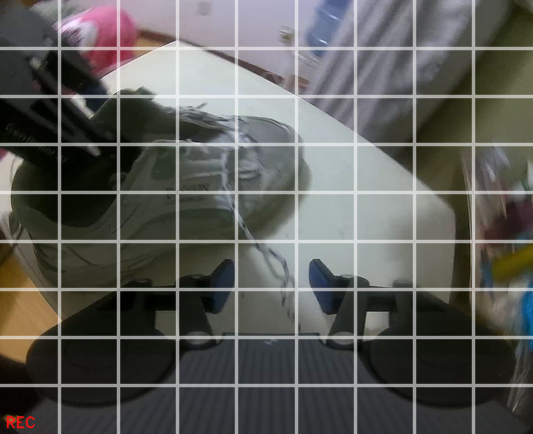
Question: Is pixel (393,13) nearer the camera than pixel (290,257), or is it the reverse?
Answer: Pixel (290,257).

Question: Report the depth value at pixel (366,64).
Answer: 61.8 centimetres.

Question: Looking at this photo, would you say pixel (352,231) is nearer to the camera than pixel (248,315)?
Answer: Nope.

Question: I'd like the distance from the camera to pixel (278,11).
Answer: 92.1 centimetres.

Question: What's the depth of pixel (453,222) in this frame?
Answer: 34.2 centimetres.

